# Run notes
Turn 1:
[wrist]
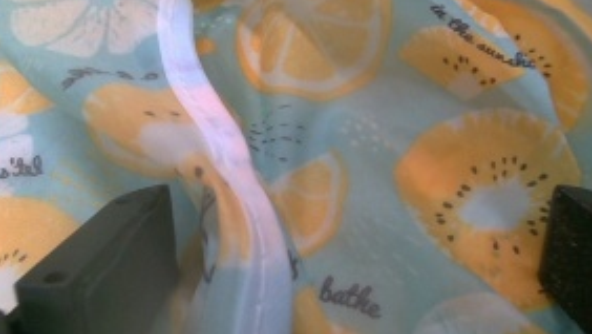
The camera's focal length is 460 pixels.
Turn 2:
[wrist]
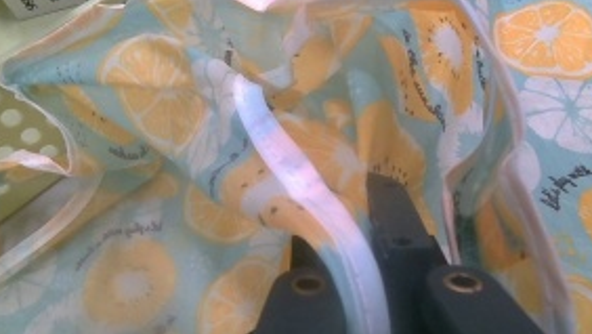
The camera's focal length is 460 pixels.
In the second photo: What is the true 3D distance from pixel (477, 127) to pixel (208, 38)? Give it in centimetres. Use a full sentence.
The vector from pixel (477, 127) to pixel (208, 38) has a length of 9.5 cm.
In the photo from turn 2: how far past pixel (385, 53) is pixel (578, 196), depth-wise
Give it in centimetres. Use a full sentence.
With pixel (385, 53) set to zero depth, pixel (578, 196) sits at 3.6 cm.
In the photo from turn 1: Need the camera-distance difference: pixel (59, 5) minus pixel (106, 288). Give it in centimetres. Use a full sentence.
The camera's distance to pixel (59, 5) is greater than its distance to pixel (106, 288) by 6.9 cm.
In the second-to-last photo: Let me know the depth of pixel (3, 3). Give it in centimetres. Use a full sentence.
The camera sees pixel (3, 3) at a depth of 14.2 cm.
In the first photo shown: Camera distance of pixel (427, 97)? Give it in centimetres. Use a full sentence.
Relative to the camera, pixel (427, 97) sits at a depth of 13.1 cm.
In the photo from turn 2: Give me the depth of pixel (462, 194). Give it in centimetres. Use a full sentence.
The distance between the lens and pixel (462, 194) is 15.9 cm.
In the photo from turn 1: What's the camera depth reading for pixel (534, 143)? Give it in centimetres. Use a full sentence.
The depth of pixel (534, 143) is 11.5 cm.
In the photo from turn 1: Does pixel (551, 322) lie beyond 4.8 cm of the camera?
Yes
